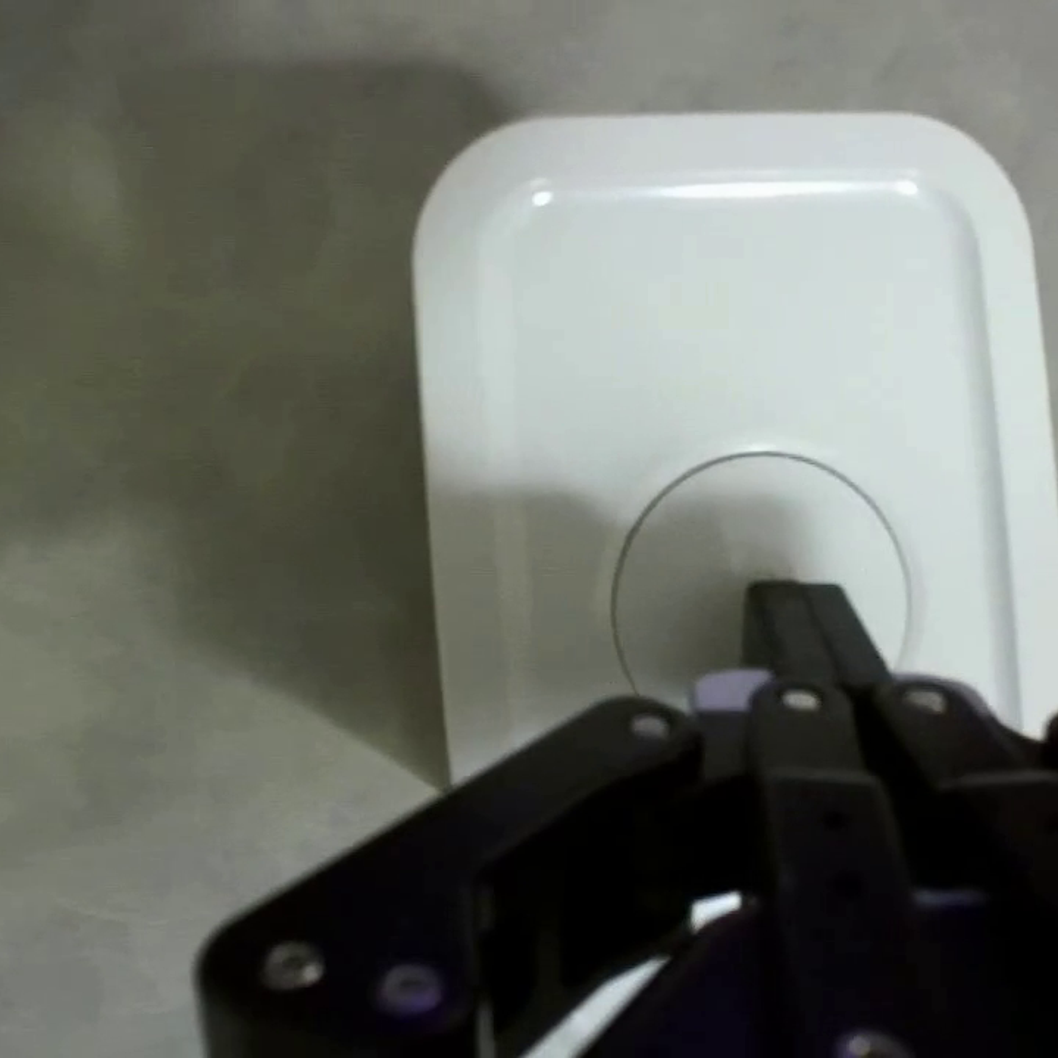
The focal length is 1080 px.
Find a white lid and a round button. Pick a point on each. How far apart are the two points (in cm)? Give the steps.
White lid: at (744, 322), depth ≈ 17.4 cm
Round button: at (700, 551), depth ≈ 17.1 cm
Gap in the image plane ≈ 3.8 cm
Depth gap = 17.4 - 17.1 = 0.3 cm
Distance = √(gap in the image plane² + depth gap²) = √(3.8² + 0.3²) = 3.8 cm
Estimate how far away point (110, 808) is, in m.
0.306
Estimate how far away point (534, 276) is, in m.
0.167
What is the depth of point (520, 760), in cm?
11.2
